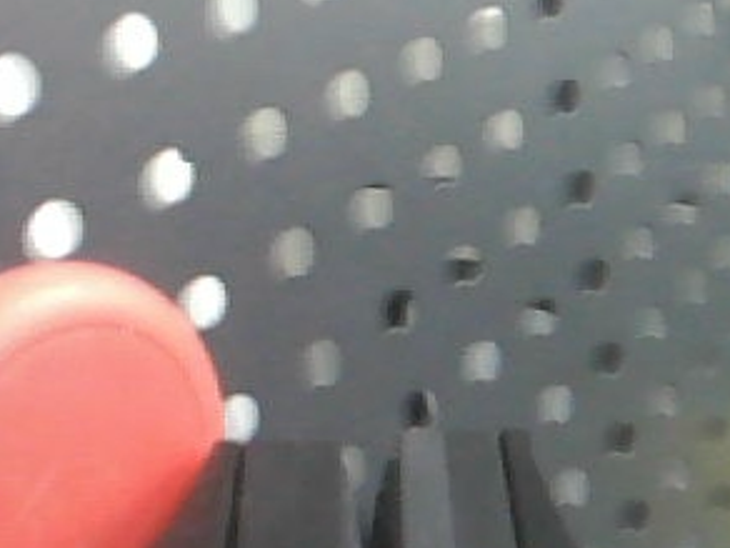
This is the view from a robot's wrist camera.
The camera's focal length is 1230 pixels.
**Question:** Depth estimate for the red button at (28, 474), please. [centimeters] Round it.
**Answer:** Roughly 11 centimeters.

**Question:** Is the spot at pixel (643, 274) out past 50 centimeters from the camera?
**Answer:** no

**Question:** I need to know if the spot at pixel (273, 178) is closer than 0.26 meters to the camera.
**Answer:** yes

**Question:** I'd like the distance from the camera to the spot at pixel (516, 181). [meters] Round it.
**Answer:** It's about 0.19 meters away.

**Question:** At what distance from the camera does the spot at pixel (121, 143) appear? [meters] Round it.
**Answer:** About 0.14 meters from the camera.

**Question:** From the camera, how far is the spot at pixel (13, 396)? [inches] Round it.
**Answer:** About 4 inches from the camera.

